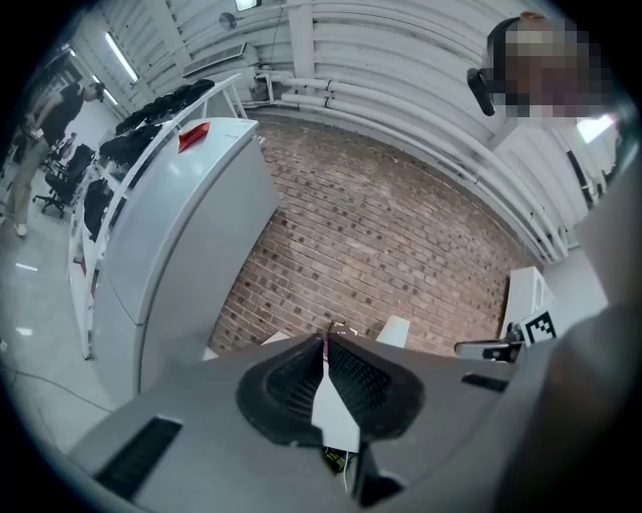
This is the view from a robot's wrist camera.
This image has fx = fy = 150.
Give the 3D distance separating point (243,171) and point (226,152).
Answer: Approximately 12.8 cm
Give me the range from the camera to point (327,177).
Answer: Approximately 107.0 cm
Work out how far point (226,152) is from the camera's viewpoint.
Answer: Approximately 40.5 cm
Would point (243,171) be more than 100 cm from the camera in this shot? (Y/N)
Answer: N
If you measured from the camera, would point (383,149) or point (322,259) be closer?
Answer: Point (322,259)
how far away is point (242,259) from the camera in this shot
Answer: Approximately 82.7 cm
